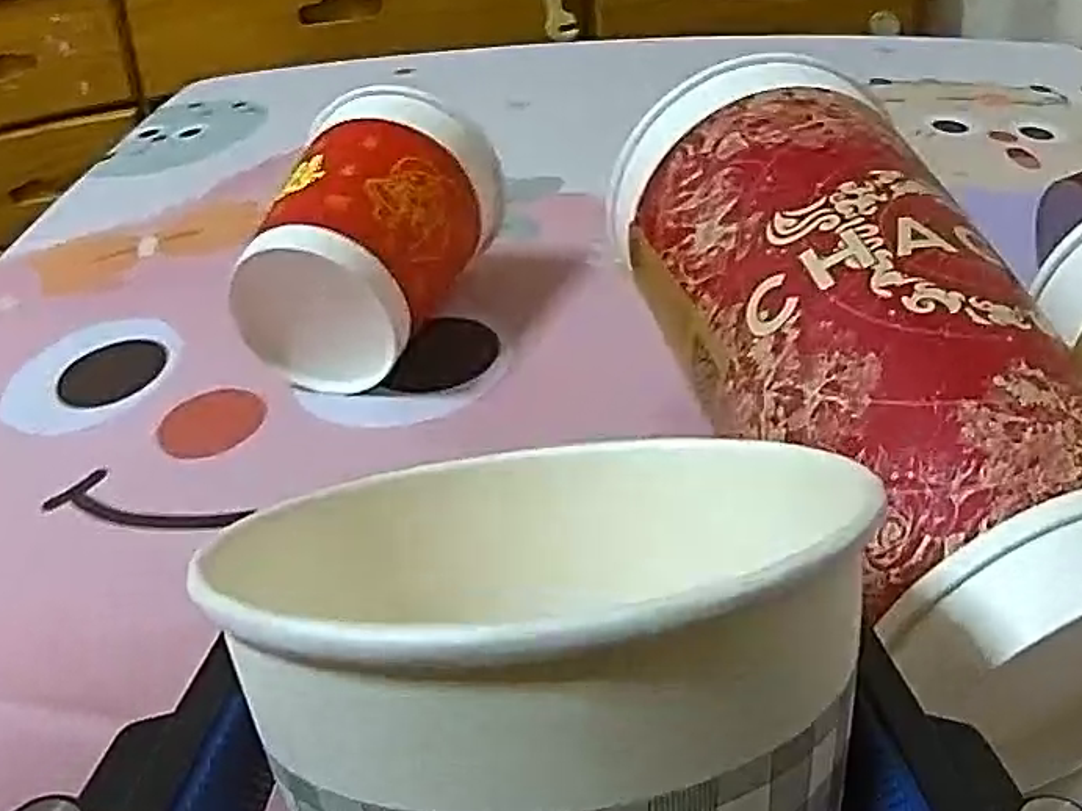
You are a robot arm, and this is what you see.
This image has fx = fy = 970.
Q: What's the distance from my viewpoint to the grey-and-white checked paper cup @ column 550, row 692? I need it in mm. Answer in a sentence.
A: From the lens, the grey-and-white checked paper cup @ column 550, row 692 is about 65 millimetres away.
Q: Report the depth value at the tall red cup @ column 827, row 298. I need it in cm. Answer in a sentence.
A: The camera sees the tall red cup @ column 827, row 298 at a depth of 20.5 centimetres.
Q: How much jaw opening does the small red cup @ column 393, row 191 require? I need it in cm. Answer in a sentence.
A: The real width of the small red cup @ column 393, row 191 is roughly 6.8 centimetres.
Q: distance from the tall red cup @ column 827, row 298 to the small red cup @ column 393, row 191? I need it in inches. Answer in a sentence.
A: The distance from the tall red cup @ column 827, row 298 to the small red cup @ column 393, row 191 is 6.6 inches.
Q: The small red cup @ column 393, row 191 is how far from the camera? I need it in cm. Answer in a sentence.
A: The range from the camera to the small red cup @ column 393, row 191 is 32.0 centimetres.
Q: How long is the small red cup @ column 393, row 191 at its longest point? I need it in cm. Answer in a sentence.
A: The physical length of the small red cup @ column 393, row 191 comes to roughly 11.4 centimetres.
